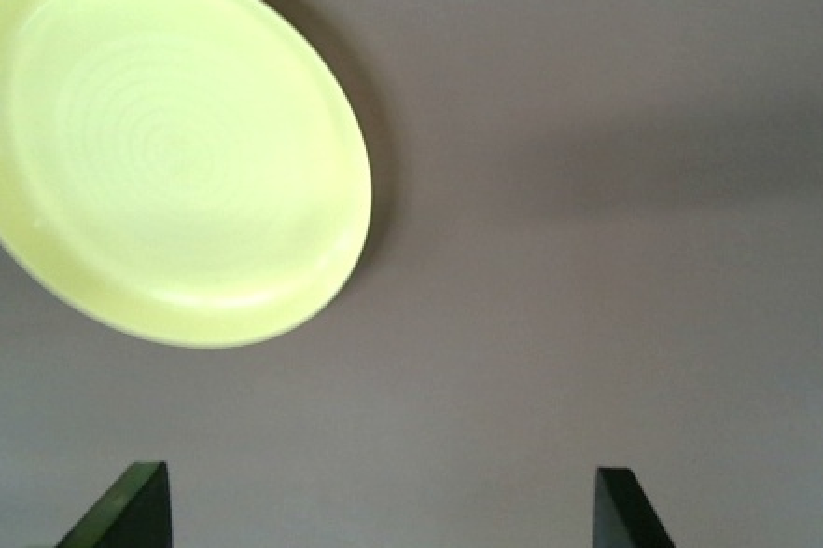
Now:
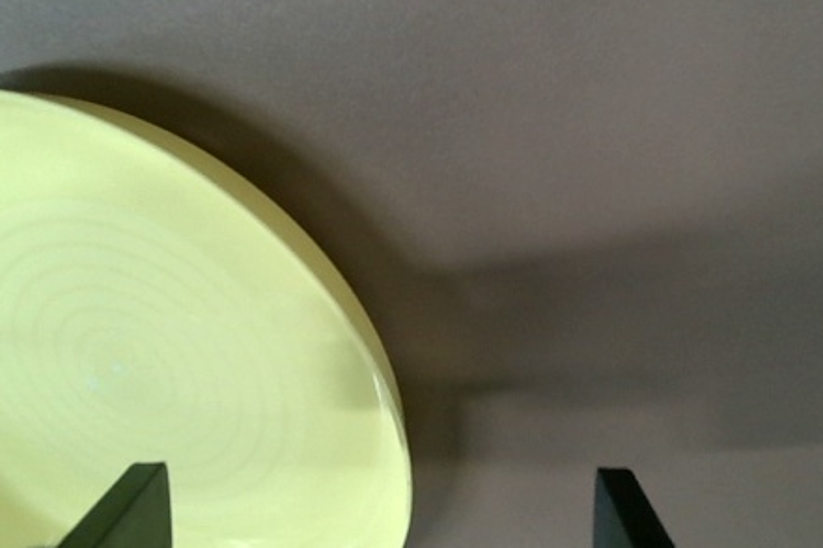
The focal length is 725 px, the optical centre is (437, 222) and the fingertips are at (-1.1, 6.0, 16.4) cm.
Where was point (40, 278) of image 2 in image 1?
[130, 85]
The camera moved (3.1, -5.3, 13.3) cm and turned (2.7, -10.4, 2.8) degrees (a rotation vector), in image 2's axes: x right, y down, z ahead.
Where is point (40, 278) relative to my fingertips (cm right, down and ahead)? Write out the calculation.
Match in image 1: (130, 85)
Lens distortion: small
Corrected for the turn = (130, 85) rotated by (-2.7, 10.4, -2.8) degrees = (272, 138)
Disparity in x = 272 - 40 = 232 px
Pixels from centre = 272 - 437 = -165 px
Depth = (focal length * move right - pixels from centre * move ahead) / disparity = (725 * 3.1 - (-165) * 13.3) / 232 = (2247.5 - (-2194.5)) / 232 = 4442 / 232 = 19.1 cm
Right of the camera = (x - centre x) * depth / focal length = (40 - 437) * 19.1 / 725 = -10.5 cm
Down from the camera = (y - centre y) * depth / focal length = (278 - 222) * 19.1 / 725 = 1.5 cm
Offset = (right, down, depth) - fingertips = (-10.5, 1.5, 19.1) - (-1.1, 6.0, 16.4) = (-9.4, -4.5, 2.7) cm
Would the fingertips close on that exact spot? no
